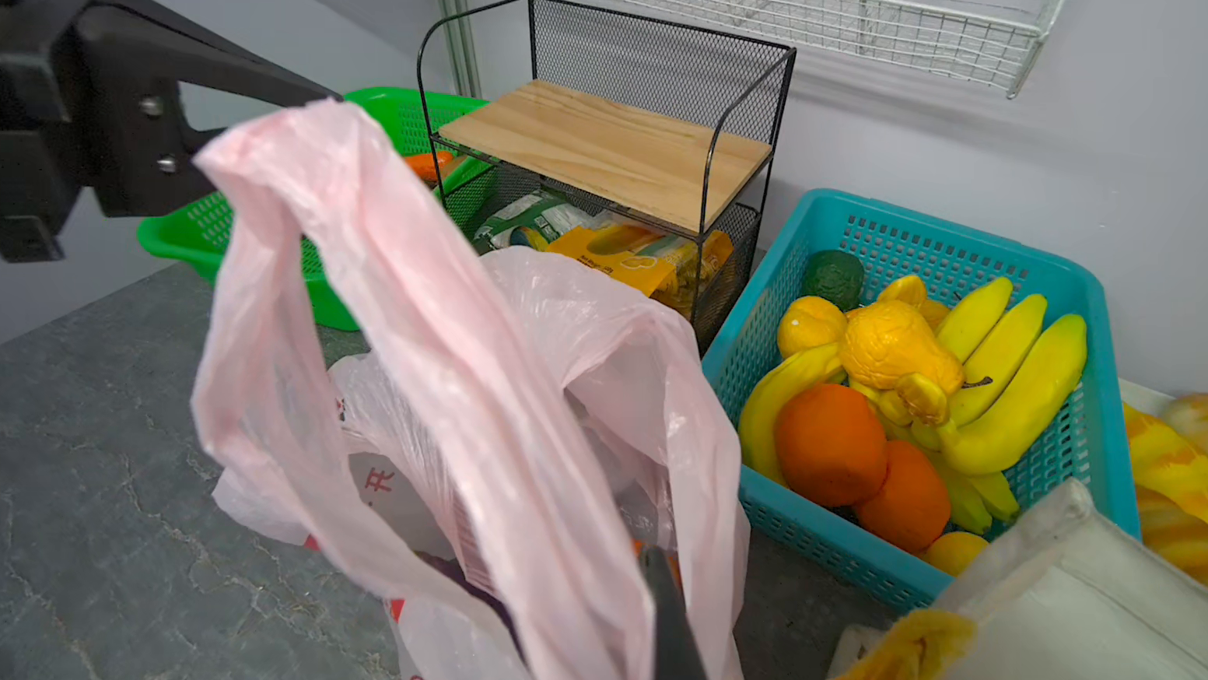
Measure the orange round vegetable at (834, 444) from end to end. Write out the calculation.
Real size ≈ 7.0 cm
Edge pixels: (779, 463), (882, 428)
Size in the image = √((882 − 779)² + (463 − 428)²) = 109 px
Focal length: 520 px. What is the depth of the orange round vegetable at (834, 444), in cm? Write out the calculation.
Depth = focal length × real size ÷ size in the image = 520 × 7.0 ÷ 109 = 33.4 cm
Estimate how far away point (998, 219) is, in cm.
51.8
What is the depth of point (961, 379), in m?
0.380
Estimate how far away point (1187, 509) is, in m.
0.390
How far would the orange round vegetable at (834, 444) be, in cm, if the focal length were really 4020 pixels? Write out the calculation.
Depth = focal length × real size ÷ size in the image = 4020 × 7.0 ÷ 109 = 258.2 cm
